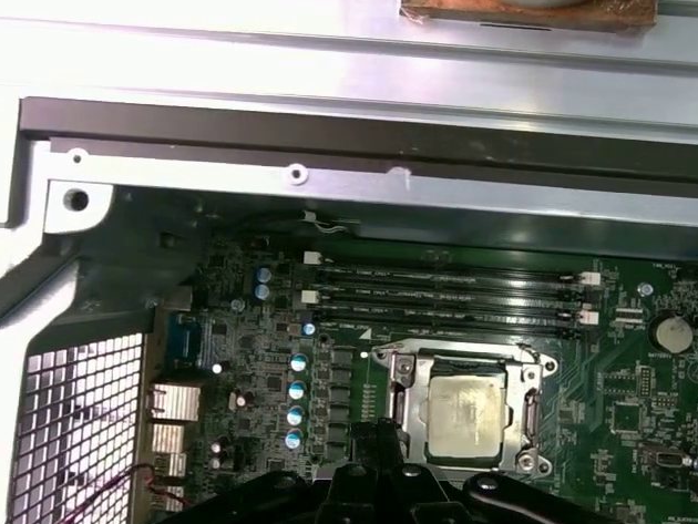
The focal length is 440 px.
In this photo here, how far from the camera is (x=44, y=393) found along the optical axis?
0.464 feet

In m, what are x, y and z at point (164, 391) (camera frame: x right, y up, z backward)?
(-0.090, -0.063, -0.213)

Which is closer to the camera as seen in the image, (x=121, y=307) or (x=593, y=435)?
(x=121, y=307)

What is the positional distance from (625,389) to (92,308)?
26.4cm

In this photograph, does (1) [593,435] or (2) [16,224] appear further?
(1) [593,435]

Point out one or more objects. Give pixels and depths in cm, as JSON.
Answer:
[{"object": "cpu cover", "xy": [527, 411], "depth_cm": 23.5}]

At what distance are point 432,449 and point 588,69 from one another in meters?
0.25

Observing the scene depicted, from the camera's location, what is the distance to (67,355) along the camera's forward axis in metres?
0.15

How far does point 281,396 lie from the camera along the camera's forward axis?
241mm

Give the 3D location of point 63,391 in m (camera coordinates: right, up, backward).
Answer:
(-0.100, -0.045, -0.151)

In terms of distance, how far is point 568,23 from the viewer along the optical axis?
0.897 ft

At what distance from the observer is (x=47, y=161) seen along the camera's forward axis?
0.10 m

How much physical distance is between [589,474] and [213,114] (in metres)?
0.26

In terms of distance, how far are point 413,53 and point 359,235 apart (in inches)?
4.95

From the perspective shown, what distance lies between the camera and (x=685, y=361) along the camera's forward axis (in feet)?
0.80

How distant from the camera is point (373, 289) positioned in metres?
0.24

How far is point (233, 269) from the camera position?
0.25m

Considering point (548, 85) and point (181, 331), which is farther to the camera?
point (548, 85)
